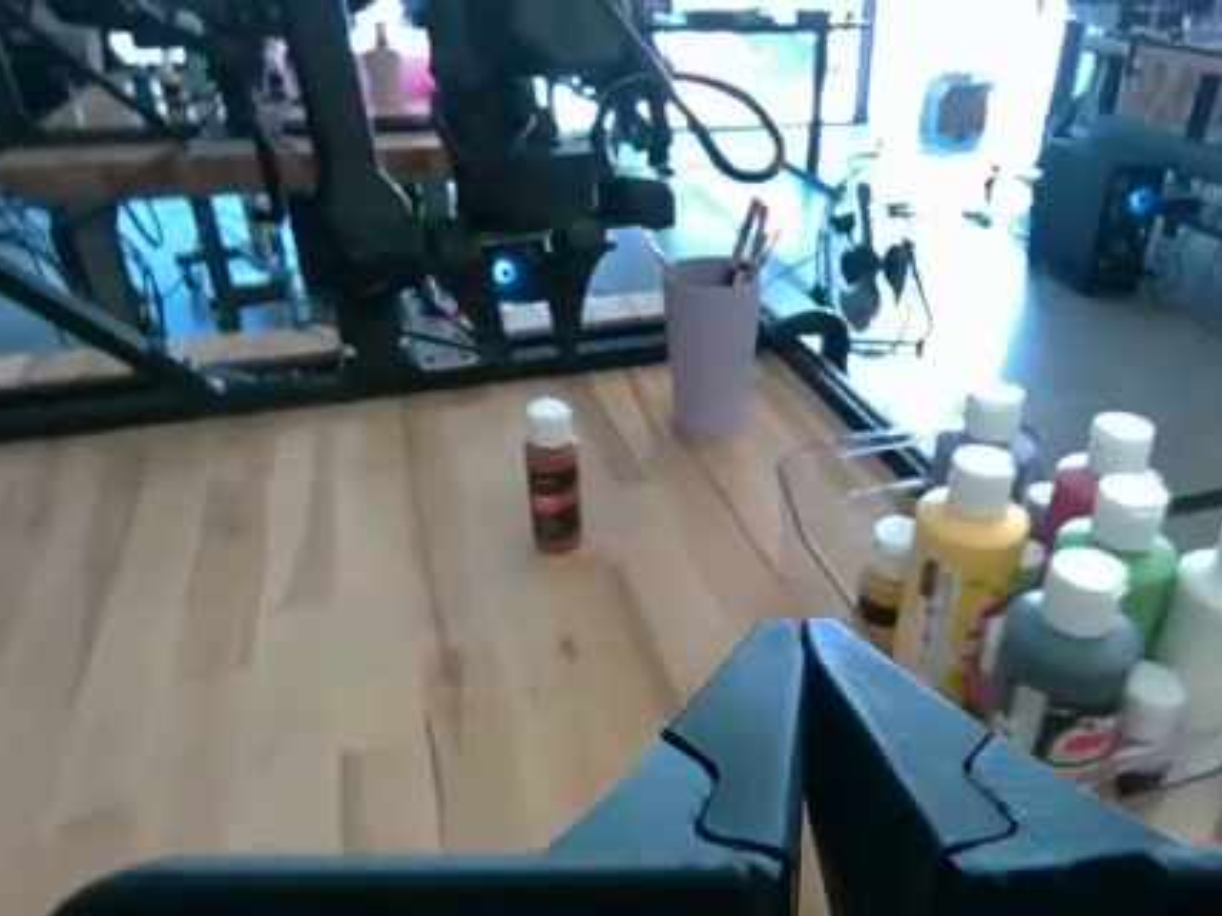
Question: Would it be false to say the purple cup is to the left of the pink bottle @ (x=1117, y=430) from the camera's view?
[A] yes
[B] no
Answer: B

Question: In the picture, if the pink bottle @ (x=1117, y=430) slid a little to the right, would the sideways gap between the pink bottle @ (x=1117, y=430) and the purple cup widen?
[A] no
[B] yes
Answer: B

